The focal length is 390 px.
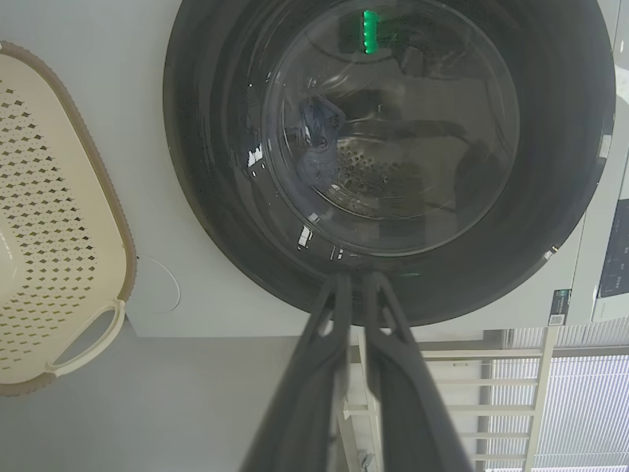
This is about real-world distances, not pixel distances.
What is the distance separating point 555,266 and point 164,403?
2.434ft

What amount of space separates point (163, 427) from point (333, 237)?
1.787ft

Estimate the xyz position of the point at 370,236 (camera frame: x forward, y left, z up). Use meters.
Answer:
(0.513, -0.076, -0.001)

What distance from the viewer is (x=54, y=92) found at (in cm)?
42.9

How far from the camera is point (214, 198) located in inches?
18.92

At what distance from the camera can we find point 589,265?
47.5cm

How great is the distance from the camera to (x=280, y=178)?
496mm

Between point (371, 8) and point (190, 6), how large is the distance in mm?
181

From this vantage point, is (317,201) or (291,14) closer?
(291,14)

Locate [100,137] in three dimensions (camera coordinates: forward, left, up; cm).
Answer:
(52.0, 26.3, 12.2)

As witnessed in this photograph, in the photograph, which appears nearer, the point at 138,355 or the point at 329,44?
the point at 329,44

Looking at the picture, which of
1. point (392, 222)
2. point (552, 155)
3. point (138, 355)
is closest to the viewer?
point (552, 155)

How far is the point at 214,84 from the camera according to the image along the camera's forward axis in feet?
1.419

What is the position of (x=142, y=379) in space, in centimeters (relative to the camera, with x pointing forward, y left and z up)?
(73.3, 30.4, -25.7)

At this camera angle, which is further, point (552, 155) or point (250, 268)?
point (250, 268)

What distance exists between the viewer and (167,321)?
0.654 metres

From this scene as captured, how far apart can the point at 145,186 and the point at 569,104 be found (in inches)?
20.34

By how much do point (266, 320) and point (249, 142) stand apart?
0.282 meters

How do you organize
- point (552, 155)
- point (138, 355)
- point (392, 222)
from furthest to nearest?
1. point (138, 355)
2. point (392, 222)
3. point (552, 155)

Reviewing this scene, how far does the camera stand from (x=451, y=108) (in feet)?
1.411

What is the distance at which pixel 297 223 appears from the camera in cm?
51.1

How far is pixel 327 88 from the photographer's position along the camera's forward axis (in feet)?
1.486

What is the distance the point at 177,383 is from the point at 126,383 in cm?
15.8
